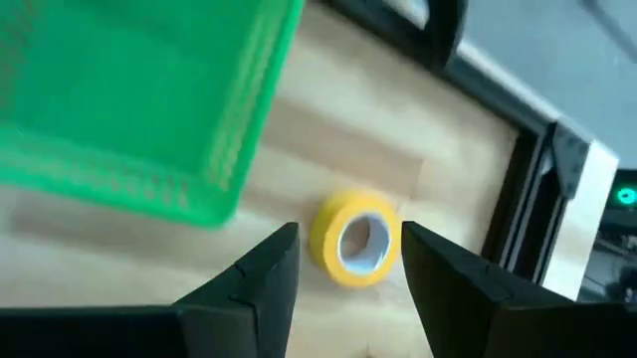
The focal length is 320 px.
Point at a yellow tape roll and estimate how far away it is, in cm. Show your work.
Location: (356, 271)
Opposite edges: (332, 278), (380, 198)
Apparent size = √((380 - 332)² + (278 - 198)²) = 93 px
Physical size ≈ 6.1 cm
Depth = focal length · physical size / apparent size = 320 · 6.1 / 93 = 21.0 cm
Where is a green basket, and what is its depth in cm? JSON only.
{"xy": [137, 78], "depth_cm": 16.8}
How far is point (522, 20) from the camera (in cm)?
29.7
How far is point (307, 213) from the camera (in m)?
0.221
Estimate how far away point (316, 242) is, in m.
0.211
